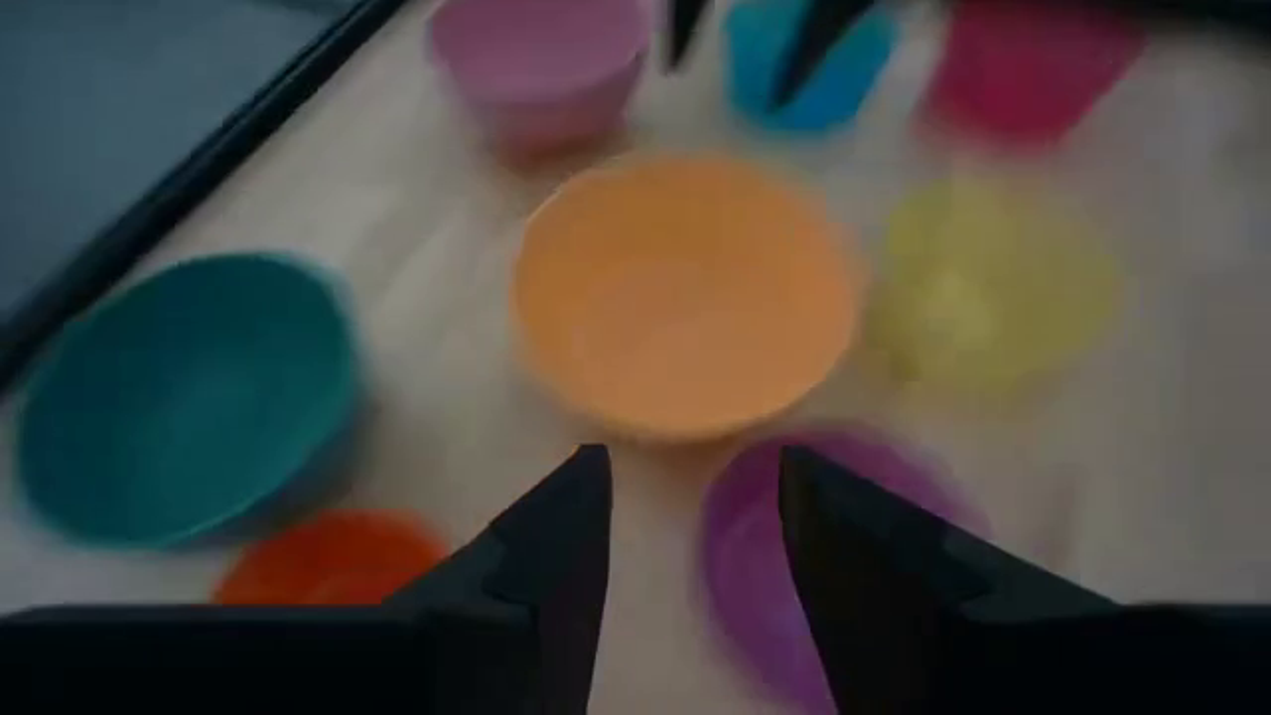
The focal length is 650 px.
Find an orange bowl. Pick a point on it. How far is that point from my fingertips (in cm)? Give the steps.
Where the fingertips would meet: pixel (699, 476), depth ≈ 11.0 cm
Orange bowl: pixel (686, 296), depth ≈ 38.1 cm
Ahead = object depth − fingertip depth = 38.1 − 11.0 = 27.1 cm
Right of the fingertips ≈ 1.7 cm
Down from the fingertips ≈ -5.8 cm
Distance = √(ahead² + right² + down²) = √(27.1² + 1.7² + (-5.8)²) = 27.8 cm
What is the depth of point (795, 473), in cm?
9.6
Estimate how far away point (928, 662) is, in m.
0.062
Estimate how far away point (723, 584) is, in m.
0.295
